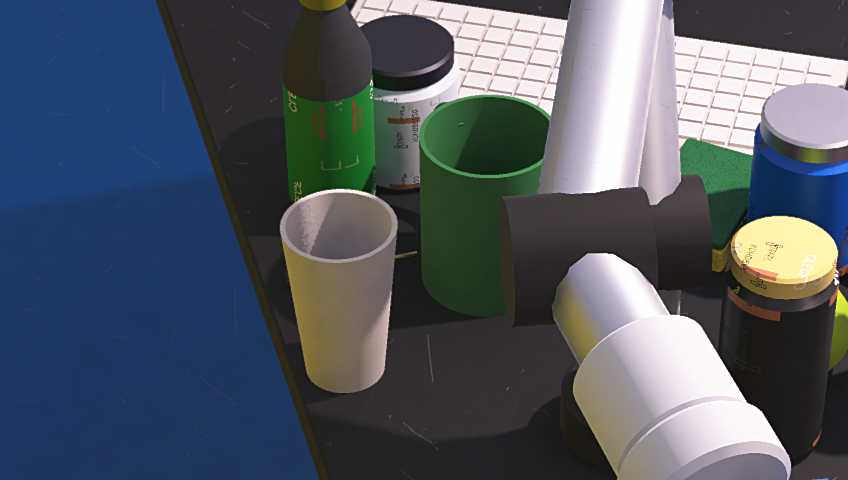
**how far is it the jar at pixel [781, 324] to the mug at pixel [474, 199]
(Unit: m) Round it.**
0.2 m

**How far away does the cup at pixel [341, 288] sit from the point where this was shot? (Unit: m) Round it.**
1.4 m

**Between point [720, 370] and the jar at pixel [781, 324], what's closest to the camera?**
point [720, 370]

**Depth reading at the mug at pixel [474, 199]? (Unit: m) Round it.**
1.5 m

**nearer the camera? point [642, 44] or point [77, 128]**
point [642, 44]

